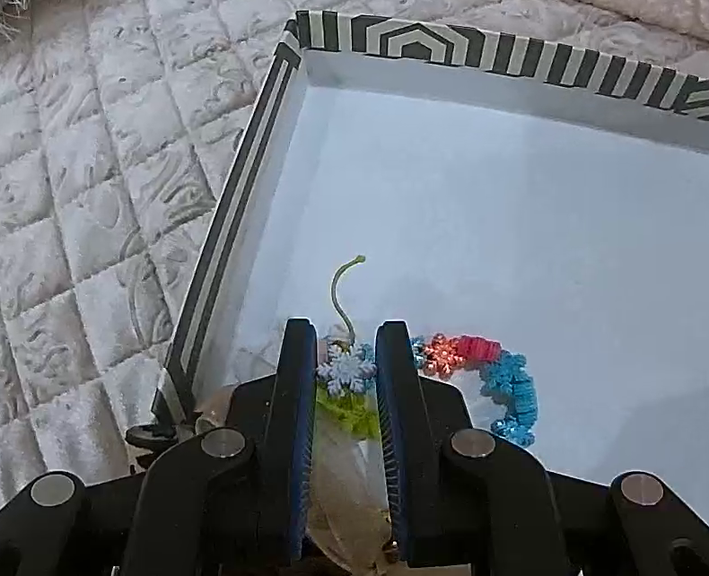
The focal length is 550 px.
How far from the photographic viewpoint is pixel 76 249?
0.613 ft

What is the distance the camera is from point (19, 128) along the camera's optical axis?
0.678 ft

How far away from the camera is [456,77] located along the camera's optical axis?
0.187 metres

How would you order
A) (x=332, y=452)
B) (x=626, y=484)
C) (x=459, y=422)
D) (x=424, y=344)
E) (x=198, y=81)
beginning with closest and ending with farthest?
(x=626, y=484)
(x=459, y=422)
(x=332, y=452)
(x=424, y=344)
(x=198, y=81)

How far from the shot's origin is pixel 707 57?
0.717 ft

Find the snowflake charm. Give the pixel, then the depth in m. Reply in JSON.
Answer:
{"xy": [346, 367], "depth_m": 0.158}

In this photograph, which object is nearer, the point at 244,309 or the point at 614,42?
the point at 244,309

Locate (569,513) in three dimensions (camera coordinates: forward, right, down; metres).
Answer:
(0.071, 0.030, 0.033)

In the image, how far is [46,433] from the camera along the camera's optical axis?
16.3 centimetres

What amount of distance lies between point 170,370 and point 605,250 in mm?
142

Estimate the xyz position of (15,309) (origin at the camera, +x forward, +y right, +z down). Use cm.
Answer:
(17.8, -12.4, 1.2)

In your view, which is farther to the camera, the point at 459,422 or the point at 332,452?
the point at 332,452

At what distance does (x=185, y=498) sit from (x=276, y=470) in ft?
0.050

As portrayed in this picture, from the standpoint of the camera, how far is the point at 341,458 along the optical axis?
0.135m

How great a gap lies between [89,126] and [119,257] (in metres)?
0.065

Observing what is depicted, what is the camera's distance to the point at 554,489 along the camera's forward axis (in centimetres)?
7.5

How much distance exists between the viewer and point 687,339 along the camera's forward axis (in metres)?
0.164

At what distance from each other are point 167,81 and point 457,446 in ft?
0.652
